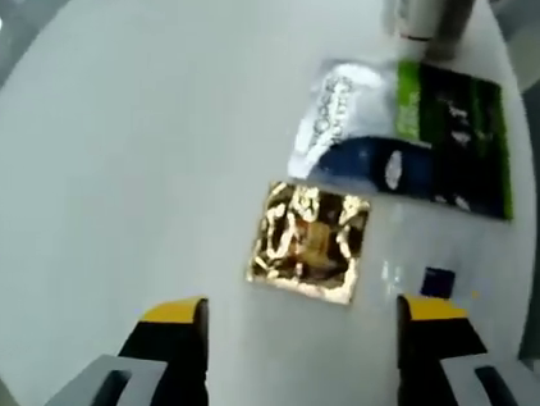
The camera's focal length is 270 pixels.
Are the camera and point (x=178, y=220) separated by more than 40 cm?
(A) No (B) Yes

A

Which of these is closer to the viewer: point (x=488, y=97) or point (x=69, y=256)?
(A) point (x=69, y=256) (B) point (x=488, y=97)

B

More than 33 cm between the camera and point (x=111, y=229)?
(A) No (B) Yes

A

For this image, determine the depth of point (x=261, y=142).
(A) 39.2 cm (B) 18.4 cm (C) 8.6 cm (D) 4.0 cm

B

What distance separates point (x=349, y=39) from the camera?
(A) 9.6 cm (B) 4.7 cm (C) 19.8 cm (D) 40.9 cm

C

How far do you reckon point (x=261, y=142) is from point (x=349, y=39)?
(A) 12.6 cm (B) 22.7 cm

A

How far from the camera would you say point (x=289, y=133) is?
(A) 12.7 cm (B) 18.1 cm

B

